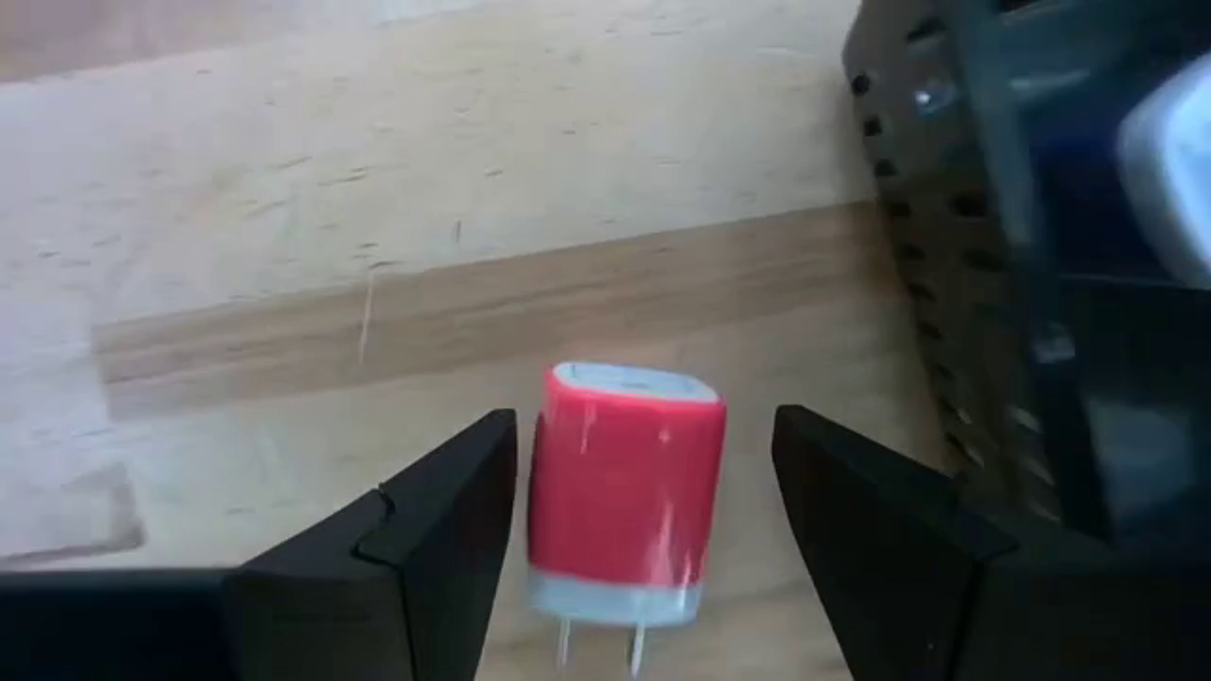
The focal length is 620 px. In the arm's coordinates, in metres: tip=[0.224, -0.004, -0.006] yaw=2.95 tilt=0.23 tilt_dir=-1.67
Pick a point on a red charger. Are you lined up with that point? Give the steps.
Red charger: pixel (629, 437)
Going straight down, the gripper lands at: (660, 443)
Gap right in the picture: about -0.006 m
Gap up in the picture: about 0.007 m
Picture right, in the arm's axes = (cos(yaw), sin(yaw)) = (cos(2.95), sin(2.95)) = (-0.982, 0.190)
Picture up, in the arm's axes = (-sin(yaw), cos(yaw)) = (-0.190, -0.982)
Move = gap right * picture right + gap up * picture up = -0.006 * (-0.982, 0.190) + 0.007 * (-0.190, -0.982) = (0.005, -0.008) m
New position = tip + move = (0.224, -0.004) + (0.005, -0.008) = (0.229, -0.012) m
Length of the move = sqrt(0.005^2 + (-0.008)^2) = 0.009 m
Lined up (within 0.02 m)? 0.009 < 0.02, so yes
